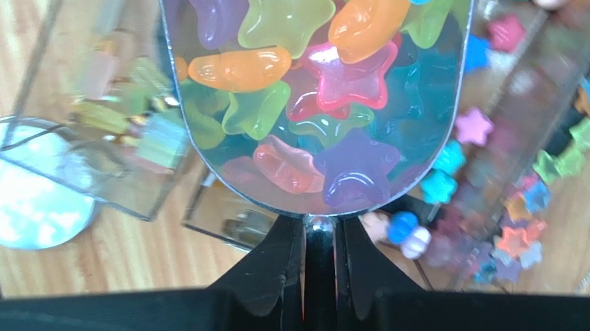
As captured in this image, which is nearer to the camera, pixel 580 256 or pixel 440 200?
pixel 440 200

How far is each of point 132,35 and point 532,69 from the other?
243 millimetres

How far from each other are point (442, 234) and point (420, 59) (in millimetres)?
236

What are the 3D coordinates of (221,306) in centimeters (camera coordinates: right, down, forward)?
(-0.6, 1.2, 3.9)

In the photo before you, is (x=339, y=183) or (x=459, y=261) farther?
(x=459, y=261)

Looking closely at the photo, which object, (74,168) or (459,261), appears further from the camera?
(459,261)

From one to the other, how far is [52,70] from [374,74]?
0.244 metres

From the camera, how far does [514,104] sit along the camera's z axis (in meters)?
0.269

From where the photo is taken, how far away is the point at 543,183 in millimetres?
288

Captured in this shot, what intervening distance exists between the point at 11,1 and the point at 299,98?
243mm

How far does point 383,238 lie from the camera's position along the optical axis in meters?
0.297

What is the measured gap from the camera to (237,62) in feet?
0.307

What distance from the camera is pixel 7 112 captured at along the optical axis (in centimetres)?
28.0

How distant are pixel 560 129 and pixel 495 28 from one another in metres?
0.087

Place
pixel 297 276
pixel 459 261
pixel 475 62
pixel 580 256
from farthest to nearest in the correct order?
pixel 580 256, pixel 459 261, pixel 475 62, pixel 297 276

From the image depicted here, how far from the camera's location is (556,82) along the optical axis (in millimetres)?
264

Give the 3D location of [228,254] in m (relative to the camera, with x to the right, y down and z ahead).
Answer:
(-0.046, 0.064, 0.316)

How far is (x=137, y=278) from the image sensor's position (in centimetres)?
32.0

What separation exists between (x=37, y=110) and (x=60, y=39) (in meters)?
0.046

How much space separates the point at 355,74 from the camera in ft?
0.306

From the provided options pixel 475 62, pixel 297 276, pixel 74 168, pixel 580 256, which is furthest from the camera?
pixel 580 256

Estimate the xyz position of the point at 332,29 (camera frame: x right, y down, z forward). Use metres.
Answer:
(0.008, -0.027, 0.088)

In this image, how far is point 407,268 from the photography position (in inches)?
12.33
